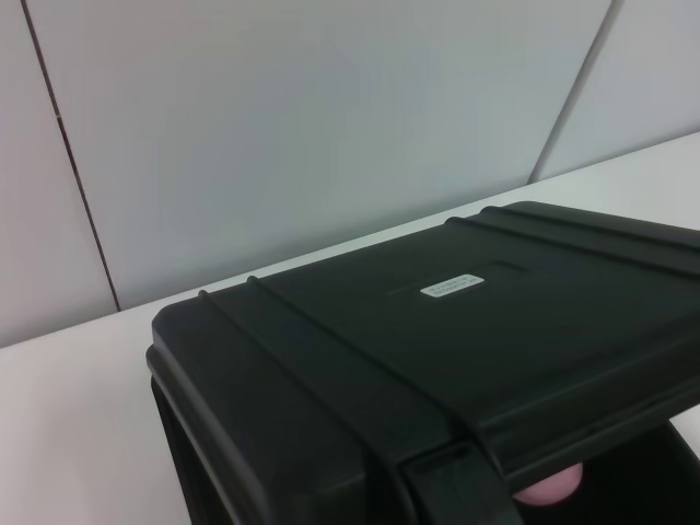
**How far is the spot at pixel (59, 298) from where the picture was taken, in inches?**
19.4 inches.

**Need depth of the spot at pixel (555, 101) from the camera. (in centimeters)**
58.6 centimeters.

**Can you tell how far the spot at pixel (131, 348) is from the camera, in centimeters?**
49.0 centimeters.

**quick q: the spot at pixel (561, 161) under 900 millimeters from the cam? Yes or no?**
Yes.

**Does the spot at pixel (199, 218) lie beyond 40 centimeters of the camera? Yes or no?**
Yes.

